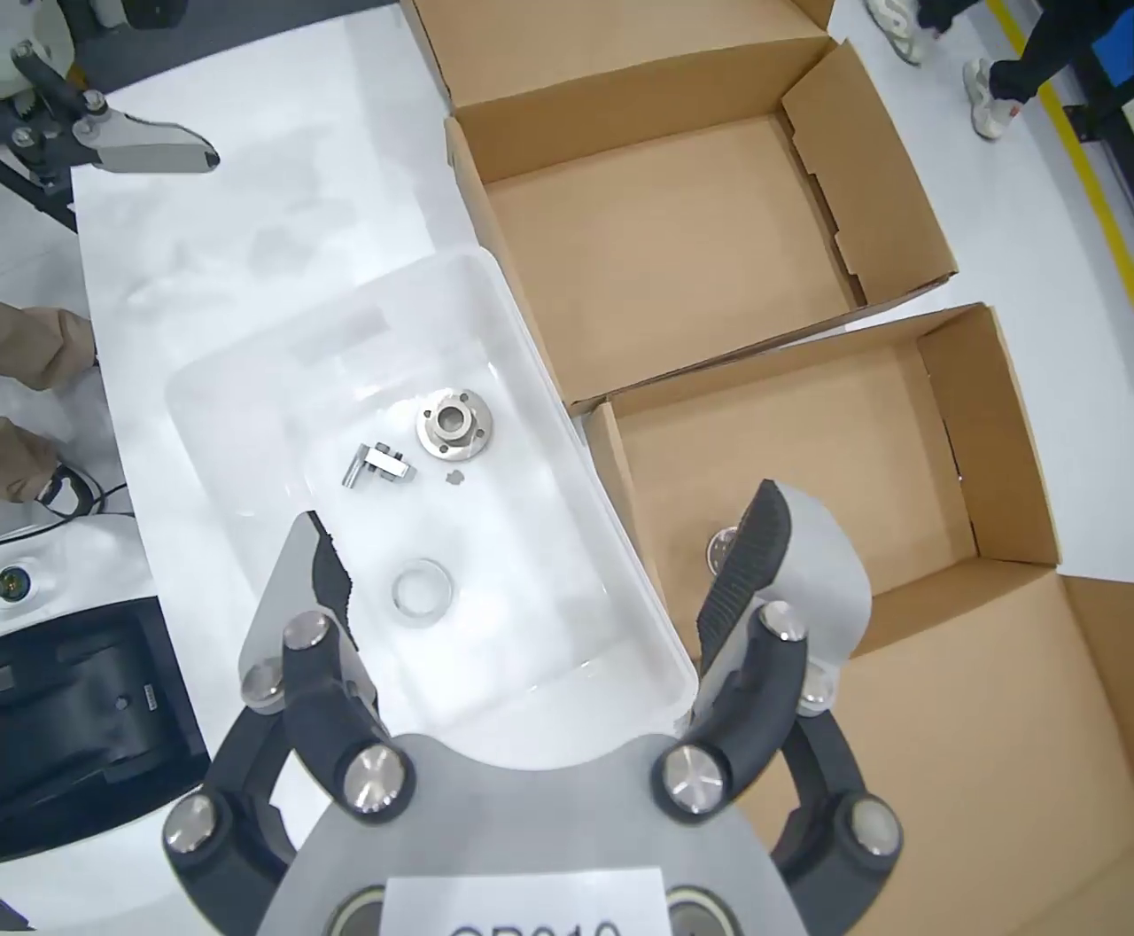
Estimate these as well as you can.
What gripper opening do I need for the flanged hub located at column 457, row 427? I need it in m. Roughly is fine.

0.06 m or so.

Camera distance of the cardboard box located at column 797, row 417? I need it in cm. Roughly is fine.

It's 35 cm away.

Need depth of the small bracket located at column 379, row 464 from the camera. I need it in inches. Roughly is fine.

I'd say 13 in.

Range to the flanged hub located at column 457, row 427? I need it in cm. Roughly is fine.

It's about 33 cm away.

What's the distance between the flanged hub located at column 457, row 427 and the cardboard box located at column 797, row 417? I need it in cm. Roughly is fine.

About 28 cm apart.

